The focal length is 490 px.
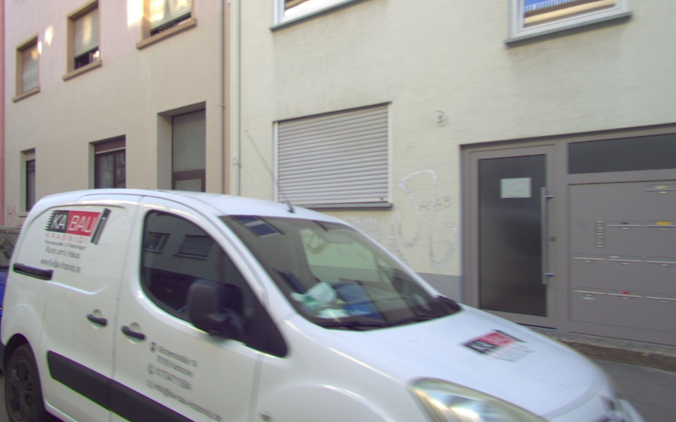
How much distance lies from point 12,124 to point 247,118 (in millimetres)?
10281

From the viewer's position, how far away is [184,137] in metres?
9.74

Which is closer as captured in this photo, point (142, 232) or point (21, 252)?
point (142, 232)

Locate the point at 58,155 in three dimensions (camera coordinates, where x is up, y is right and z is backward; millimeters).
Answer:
(1380, -7197, -11825)

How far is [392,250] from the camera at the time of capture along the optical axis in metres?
3.36

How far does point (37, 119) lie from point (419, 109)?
11374 mm

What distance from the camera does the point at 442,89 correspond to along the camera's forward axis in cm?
598

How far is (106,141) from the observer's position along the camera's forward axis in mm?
10690

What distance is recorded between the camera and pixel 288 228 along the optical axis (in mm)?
2677

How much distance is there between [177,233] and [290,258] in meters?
1.10

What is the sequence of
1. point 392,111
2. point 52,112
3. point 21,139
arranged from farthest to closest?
point 21,139 > point 52,112 > point 392,111

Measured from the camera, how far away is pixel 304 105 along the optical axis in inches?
282

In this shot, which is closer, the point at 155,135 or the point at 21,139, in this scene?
the point at 155,135

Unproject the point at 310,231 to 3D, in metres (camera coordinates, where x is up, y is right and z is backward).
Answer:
(-0.12, -0.16, -2.73)

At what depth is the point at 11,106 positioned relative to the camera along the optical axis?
13651mm

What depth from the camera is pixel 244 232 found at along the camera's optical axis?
2354 millimetres

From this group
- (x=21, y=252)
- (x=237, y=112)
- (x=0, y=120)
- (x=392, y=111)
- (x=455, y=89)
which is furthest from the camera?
(x=0, y=120)

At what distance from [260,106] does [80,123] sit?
6.05 meters

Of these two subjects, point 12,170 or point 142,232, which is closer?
point 142,232

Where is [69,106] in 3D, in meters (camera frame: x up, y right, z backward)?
(2.54, -6.68, -11.46)

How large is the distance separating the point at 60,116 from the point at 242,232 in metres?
11.8

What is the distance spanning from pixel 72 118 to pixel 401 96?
29.4 ft

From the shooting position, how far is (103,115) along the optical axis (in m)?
10.5
